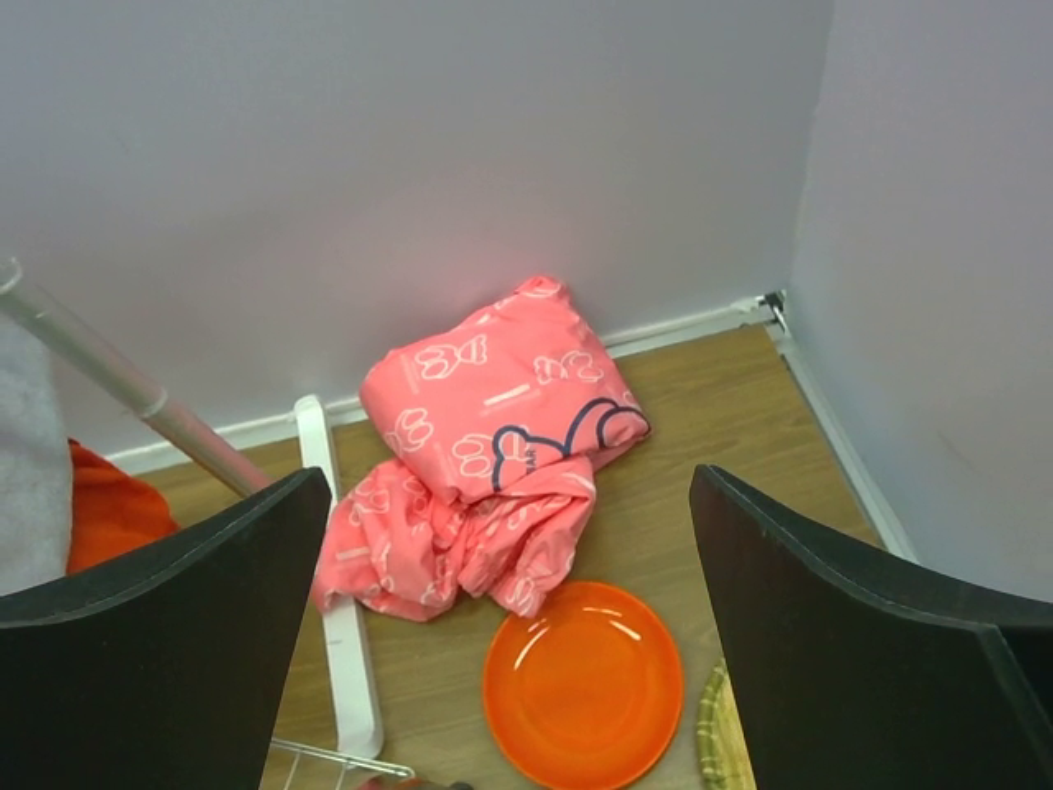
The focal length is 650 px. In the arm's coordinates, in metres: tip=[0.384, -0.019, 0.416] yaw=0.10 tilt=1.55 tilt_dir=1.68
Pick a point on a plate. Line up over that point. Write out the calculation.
Plate: pixel (583, 678)
Going straight down, the gripper lands at: (626, 773)
Error right in the image: about -0.028 m
Error up in the image: about 0.066 m
Image right, in the arm's axes = (cos(yaw), sin(yaw)) = (cos(0.10), sin(0.10)) = (0.995, 0.100)
Image up, in the arm's axes = (-sin(yaw), cos(yaw)) = (-0.100, 0.995)
Move = error right * image right + error up * image up = -0.028 * (0.995, 0.100) + 0.066 * (-0.100, 0.995) = (-0.034, 0.063) m
New position = tip + move = (0.384, -0.019) + (-0.034, 0.063) = (0.350, 0.044) m
Distance to move = sqrt((-0.034)^2 + 0.063^2) = 0.072 m
Already lined up (within 0.02 m)? 0.072 >= 0.02, so no
